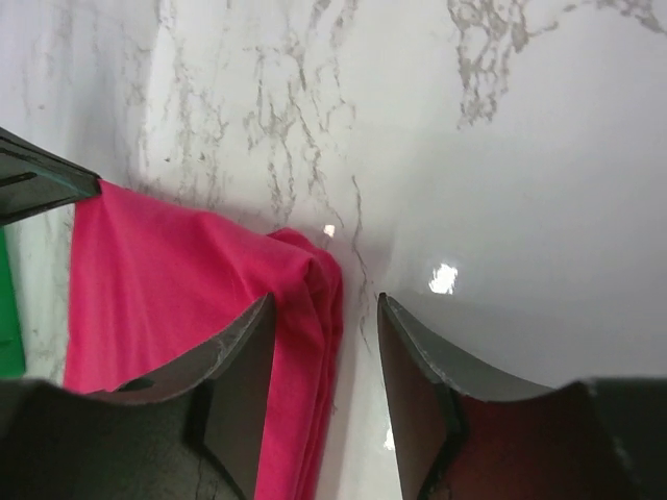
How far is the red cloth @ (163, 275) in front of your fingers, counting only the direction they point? 5.2 cm.
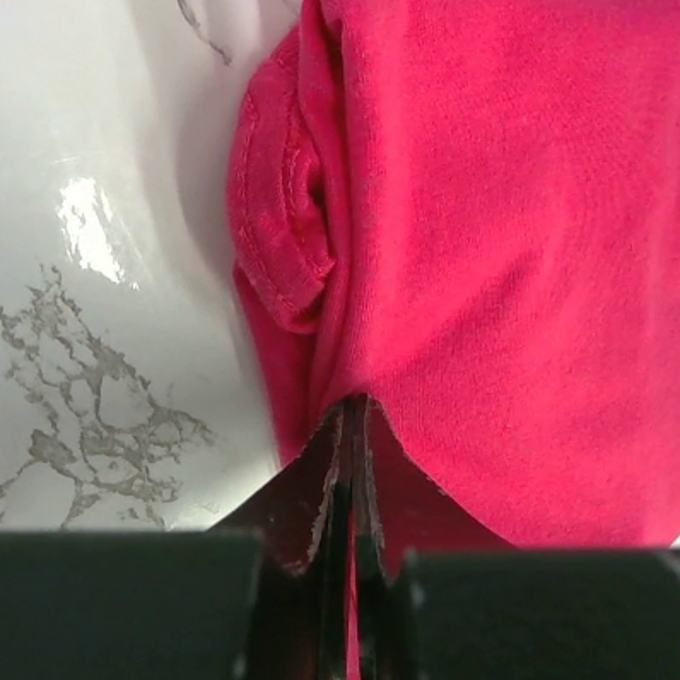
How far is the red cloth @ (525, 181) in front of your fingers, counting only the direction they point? 4.1 cm.
